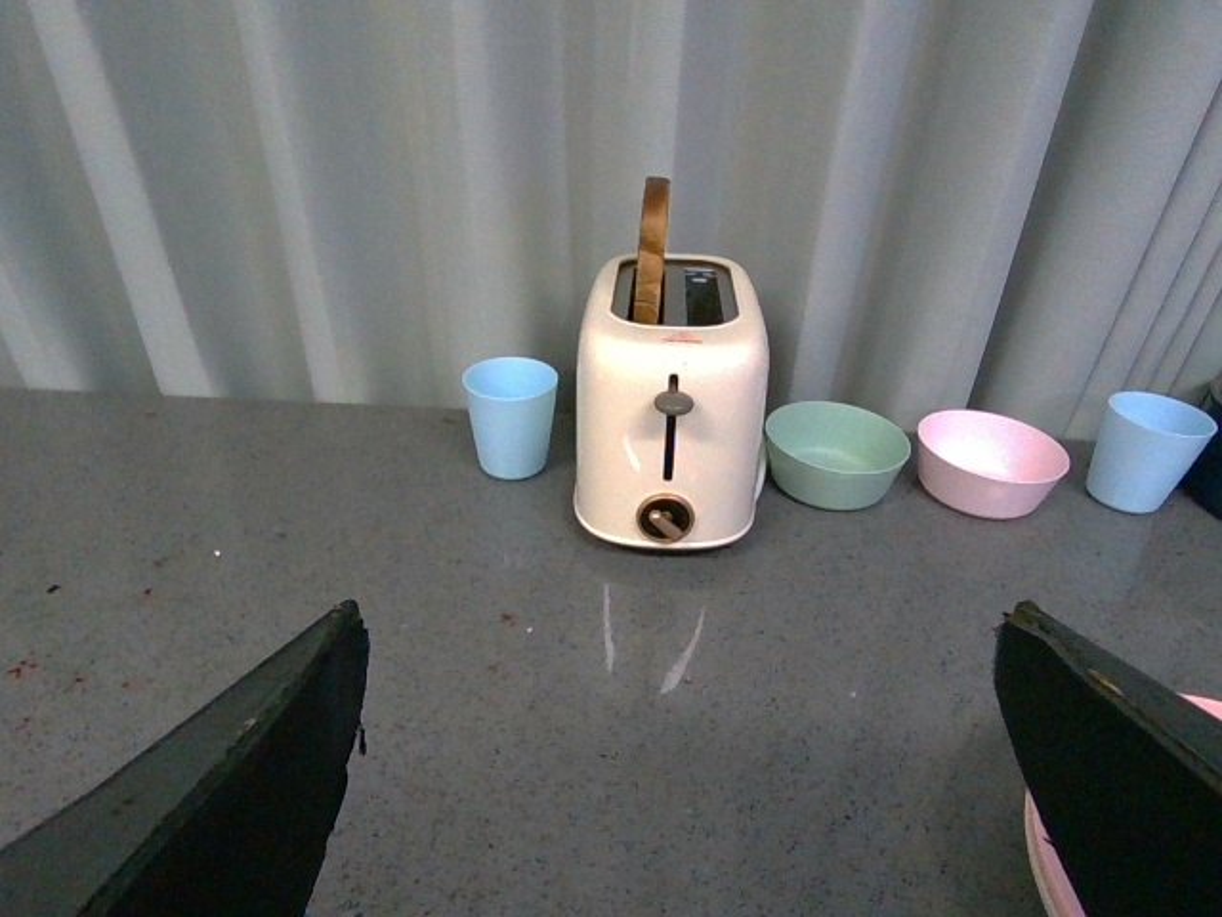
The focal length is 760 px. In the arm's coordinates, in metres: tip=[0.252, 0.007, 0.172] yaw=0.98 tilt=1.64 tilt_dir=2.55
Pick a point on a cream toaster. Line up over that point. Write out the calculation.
Cream toaster: at (673, 383)
Where the gripper would land: below the picture
Error right in the picture ≈ 0.035 m
Error up in the picture ≈ 0.368 m
Picture right, in the arm's axes = (cos(yaw), sin(yaw)) = (cos(0.98), sin(0.98)) = (0.557, 0.830)
Picture up, in the arm's axes = (-sin(yaw), cos(yaw)) = (-0.830, 0.557)
Move = error right × picture right + error up × picture up = 0.035 × (0.557, 0.830) + 0.368 × (-0.830, 0.557) = (-0.286, 0.234) m
Goal = tip + move = (0.252, 0.007) + (-0.286, 0.234) = (-0.034, 0.241) m
Length of the move = √((-0.286)² + 0.234²) = 0.370 m
Lined up before the move (within 0.02 m)? 0.370 ≥ 0.02, so no
